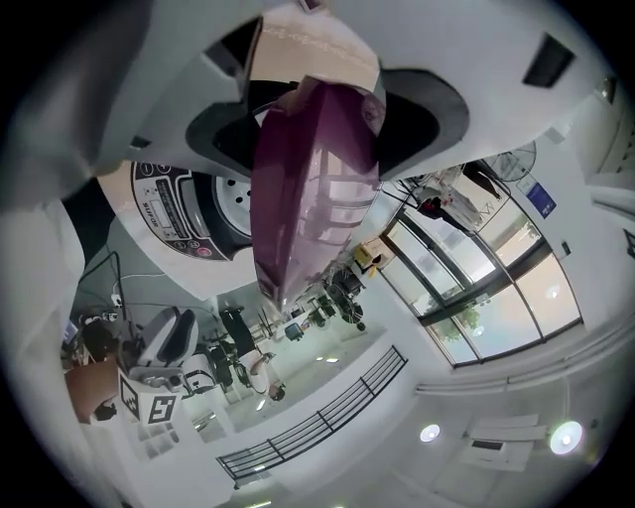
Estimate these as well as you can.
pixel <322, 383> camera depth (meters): 3.44
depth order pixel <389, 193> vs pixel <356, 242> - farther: pixel <356, 242>
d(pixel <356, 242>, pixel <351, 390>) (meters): 4.15
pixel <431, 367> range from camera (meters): 3.30
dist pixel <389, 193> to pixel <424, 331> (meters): 3.91
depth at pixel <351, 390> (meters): 3.34
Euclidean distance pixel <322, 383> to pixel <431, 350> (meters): 3.21
